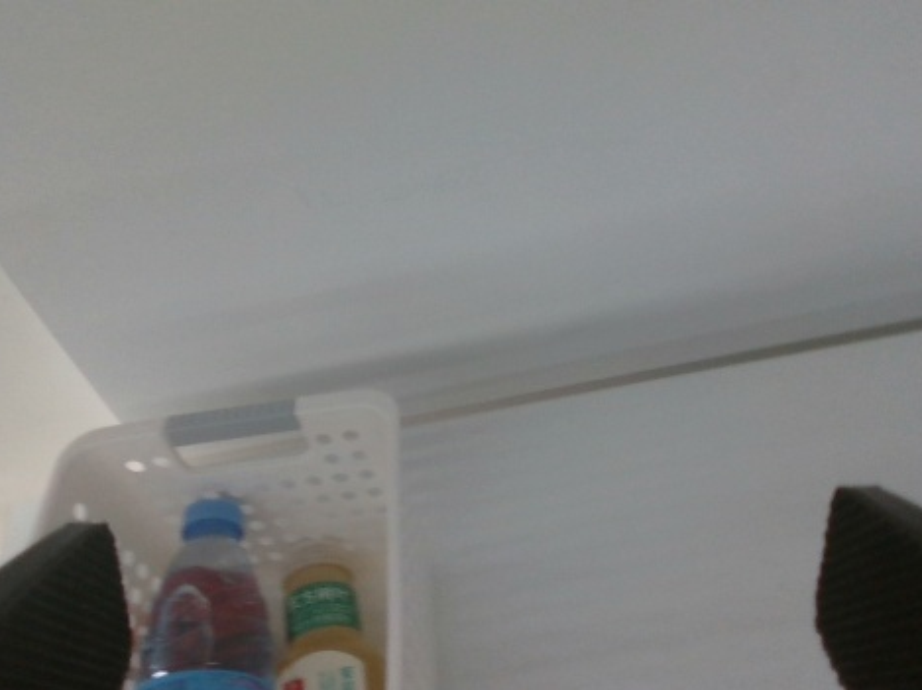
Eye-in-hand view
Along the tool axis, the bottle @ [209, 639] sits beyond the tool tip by 9 in.
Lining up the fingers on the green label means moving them 3 in left and 9 in down.
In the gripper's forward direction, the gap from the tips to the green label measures 12 in.
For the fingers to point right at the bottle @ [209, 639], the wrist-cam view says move down.
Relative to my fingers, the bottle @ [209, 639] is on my left.
